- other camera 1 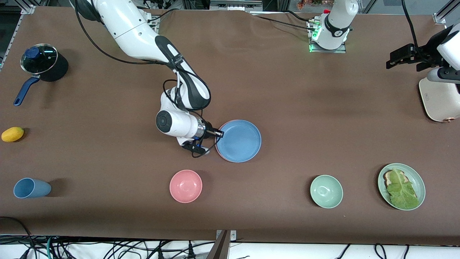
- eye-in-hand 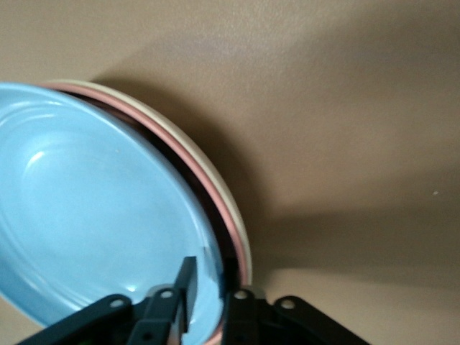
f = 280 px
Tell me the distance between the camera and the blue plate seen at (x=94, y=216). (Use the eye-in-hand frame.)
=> about 0.181 m
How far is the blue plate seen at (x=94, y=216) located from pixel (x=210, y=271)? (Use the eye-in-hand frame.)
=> about 0.086 m
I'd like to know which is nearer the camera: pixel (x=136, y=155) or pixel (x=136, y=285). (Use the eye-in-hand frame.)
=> pixel (x=136, y=155)
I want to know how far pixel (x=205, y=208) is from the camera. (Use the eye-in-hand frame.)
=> about 0.144 m
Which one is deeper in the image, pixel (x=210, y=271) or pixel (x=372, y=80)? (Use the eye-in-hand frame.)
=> pixel (x=210, y=271)
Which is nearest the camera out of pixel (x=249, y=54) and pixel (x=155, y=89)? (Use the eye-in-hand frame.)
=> pixel (x=249, y=54)
